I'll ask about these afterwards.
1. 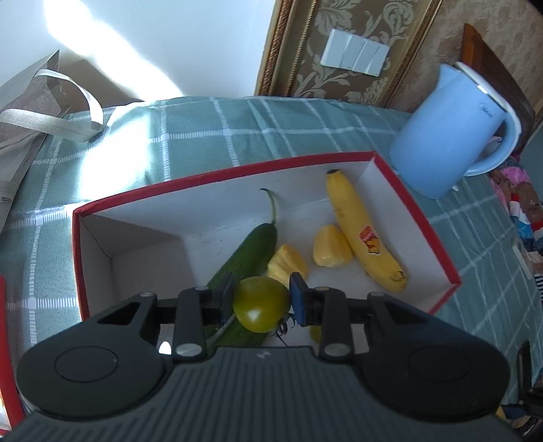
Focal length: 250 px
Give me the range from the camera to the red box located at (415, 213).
I'd say 23.2 centimetres.
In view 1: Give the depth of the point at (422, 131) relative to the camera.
That's 34.3 centimetres.
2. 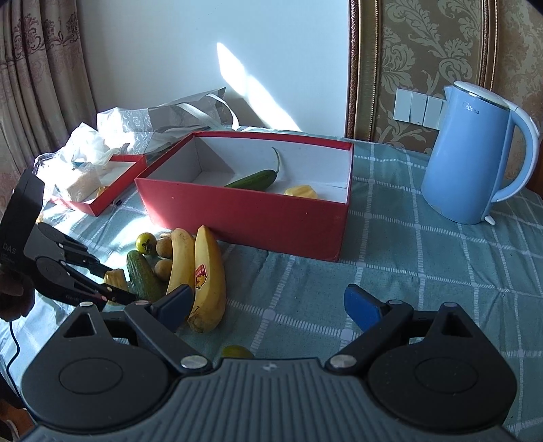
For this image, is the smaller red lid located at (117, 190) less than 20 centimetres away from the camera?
no
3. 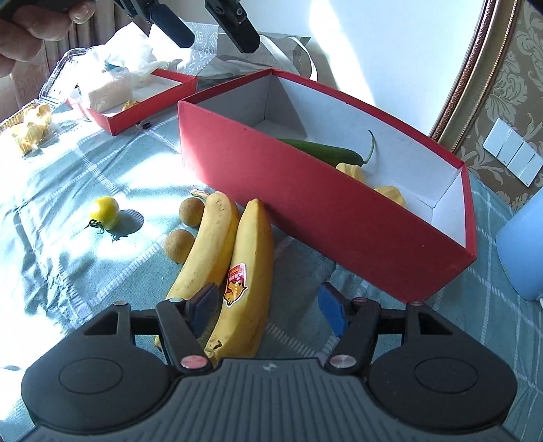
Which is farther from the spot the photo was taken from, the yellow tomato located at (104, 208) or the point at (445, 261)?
Looks like the yellow tomato located at (104, 208).
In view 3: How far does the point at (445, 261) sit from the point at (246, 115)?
Roughly 31.1 centimetres in a straight line.
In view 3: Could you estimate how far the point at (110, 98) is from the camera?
Estimated at 36.4 centimetres.
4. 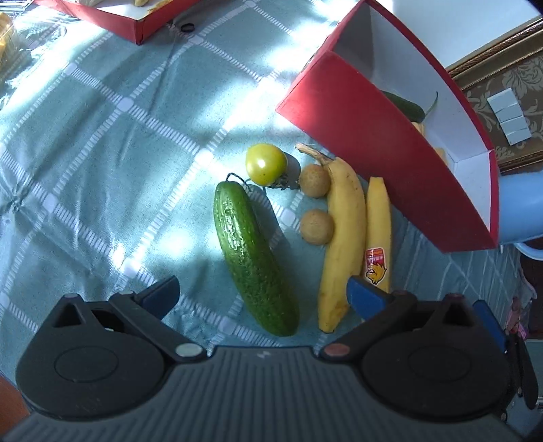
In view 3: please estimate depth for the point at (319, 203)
20.7 centimetres from the camera.
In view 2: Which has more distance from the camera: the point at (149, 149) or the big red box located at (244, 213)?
The point at (149, 149) is the more distant one.
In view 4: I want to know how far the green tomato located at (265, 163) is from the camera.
19.1 centimetres or so.
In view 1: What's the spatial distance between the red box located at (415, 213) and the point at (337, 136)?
Roughly 23.0 centimetres in a straight line.
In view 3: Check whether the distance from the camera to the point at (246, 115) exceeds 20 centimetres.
yes
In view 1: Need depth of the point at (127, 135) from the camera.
31.7 centimetres from the camera.
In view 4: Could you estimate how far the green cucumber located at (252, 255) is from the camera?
Maybe 17.1 centimetres.
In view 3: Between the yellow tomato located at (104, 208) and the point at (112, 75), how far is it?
30.9 centimetres or so.
